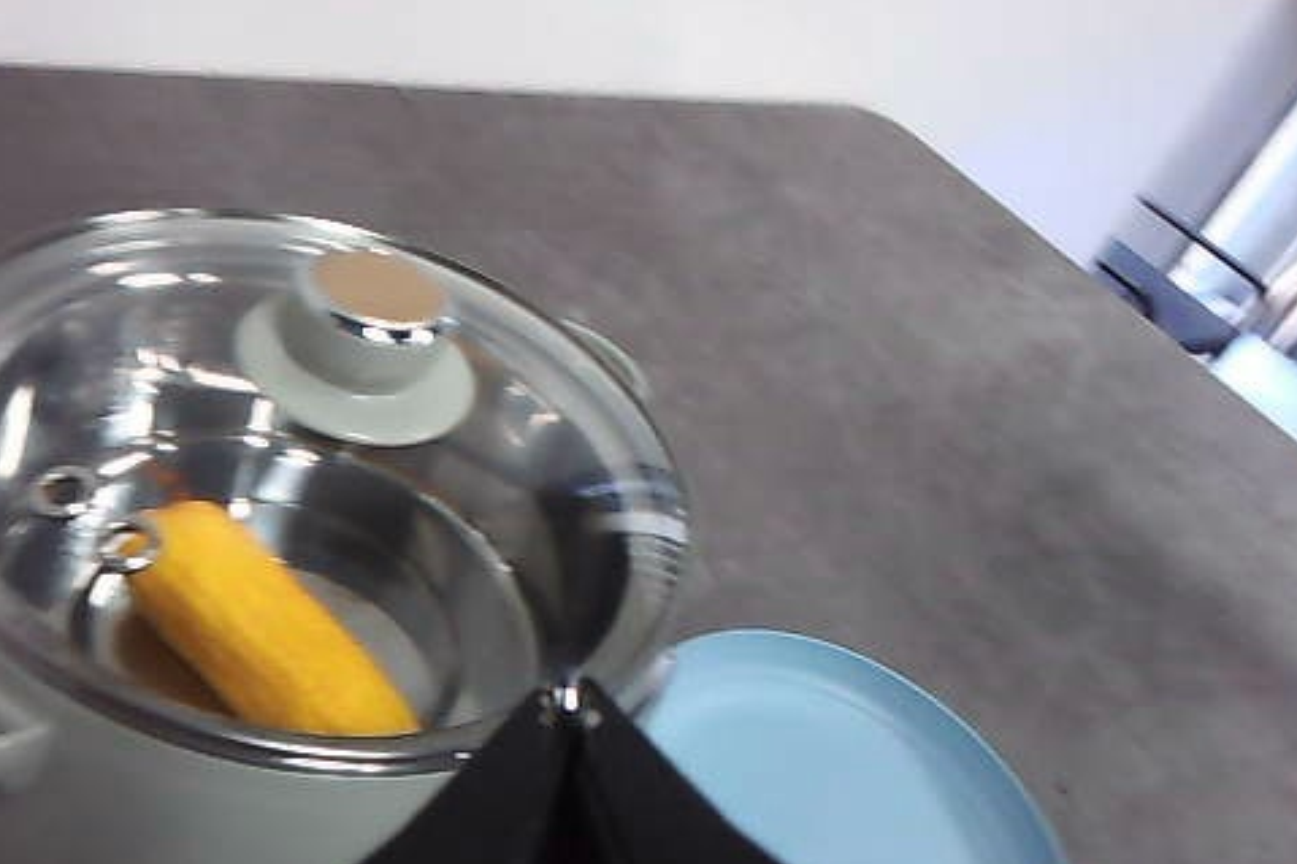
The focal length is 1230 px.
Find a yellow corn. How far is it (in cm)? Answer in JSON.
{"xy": [266, 627], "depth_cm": 37.5}
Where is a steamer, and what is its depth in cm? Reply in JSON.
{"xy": [196, 822], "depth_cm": 29.6}
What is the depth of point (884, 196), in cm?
103.2
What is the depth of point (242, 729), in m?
0.288
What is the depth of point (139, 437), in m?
0.415
